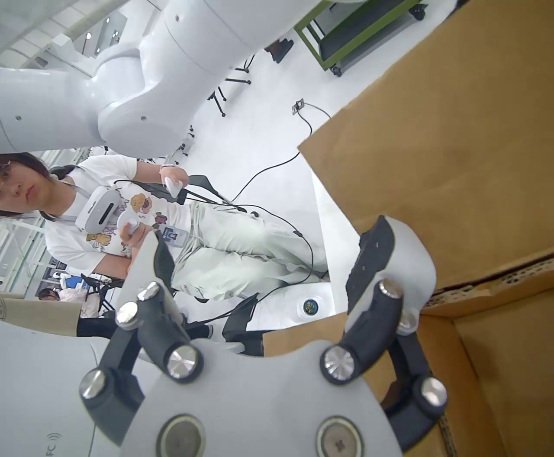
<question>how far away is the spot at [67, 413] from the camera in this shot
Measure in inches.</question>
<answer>Close to 7.2 inches.</answer>
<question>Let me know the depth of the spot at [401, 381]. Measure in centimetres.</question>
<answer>6.6 centimetres from the camera.</answer>
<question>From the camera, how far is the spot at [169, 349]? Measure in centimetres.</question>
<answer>The camera is 6.0 centimetres from the spot at [169, 349].</answer>
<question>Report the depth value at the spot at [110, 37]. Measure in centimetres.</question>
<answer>Depth: 409.2 centimetres.</answer>
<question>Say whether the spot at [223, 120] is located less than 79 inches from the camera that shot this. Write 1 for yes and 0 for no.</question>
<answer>0</answer>
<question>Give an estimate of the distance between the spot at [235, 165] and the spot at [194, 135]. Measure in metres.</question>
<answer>That's roughly 1.819 metres.</answer>
